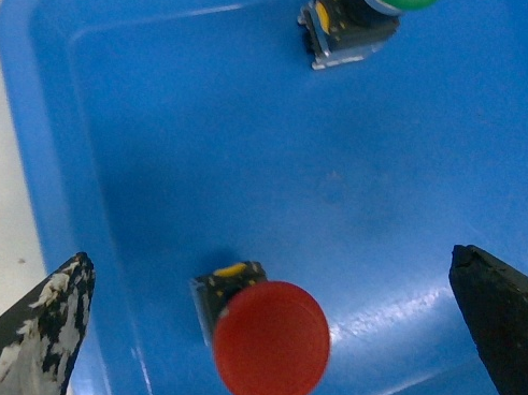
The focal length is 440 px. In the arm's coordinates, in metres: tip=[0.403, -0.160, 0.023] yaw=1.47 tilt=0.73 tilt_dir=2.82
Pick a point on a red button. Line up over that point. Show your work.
Red button: at (271, 342)
Where the gripper would land: (215, 255)
Gap right in the image ≈ 0.009 m
Gap up in the image ≈ -0.025 m
Image right, in the arm's axes = (cos(yaw), sin(yaw)) = (cos(1.47), sin(1.47)) = (0.101, 0.995)
Image up, in the arm's axes = (-sin(yaw), cos(yaw)) = (-0.995, 0.101)
Move = gap right × image right + gap up × image up = 0.009 × (0.101, 0.995) + (-0.025) × (-0.995, 0.101) = (0.026, 0.006) m
New position = tip + move = (0.403, -0.160) + (0.026, 0.006) = (0.429, -0.154) m
Length of the move = √(0.026² + 0.006²) = 0.027 m
Lined up to begin with (within 0.02 m)? 0.027 ≥ 0.02, so no
